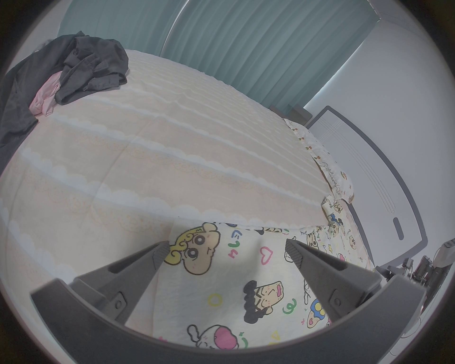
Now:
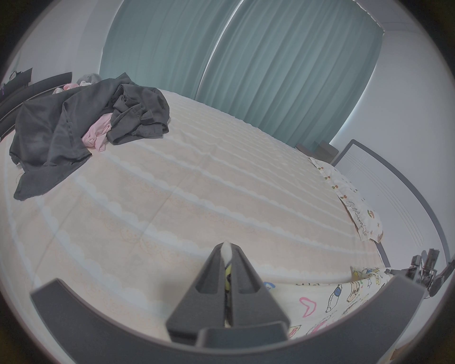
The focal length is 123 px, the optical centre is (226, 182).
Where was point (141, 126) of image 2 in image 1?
[93, 79]
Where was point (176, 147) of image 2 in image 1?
[136, 96]
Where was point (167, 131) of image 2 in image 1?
[125, 82]
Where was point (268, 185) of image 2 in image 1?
[245, 137]
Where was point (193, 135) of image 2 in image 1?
[156, 85]
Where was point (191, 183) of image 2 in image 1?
[155, 131]
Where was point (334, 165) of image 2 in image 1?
[308, 127]
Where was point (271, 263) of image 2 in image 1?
[260, 217]
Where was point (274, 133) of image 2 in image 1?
[248, 92]
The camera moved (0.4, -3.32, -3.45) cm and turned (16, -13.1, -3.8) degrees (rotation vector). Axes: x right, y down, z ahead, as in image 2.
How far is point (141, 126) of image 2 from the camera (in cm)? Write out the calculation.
Match in image 1: (93, 79)
Lens distortion: too large to triangulate
Depth by eye ≈ 25.6 cm
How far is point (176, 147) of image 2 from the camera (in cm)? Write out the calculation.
Match in image 1: (136, 96)
Lens distortion: too large to triangulate
Depth by eye ≈ 28.6 cm
